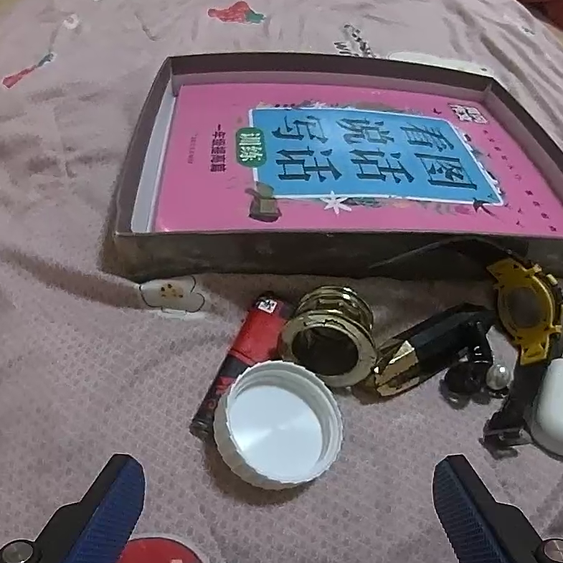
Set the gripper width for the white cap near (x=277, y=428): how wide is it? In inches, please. 1.9 in
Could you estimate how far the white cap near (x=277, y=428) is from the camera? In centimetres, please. 17.4 cm
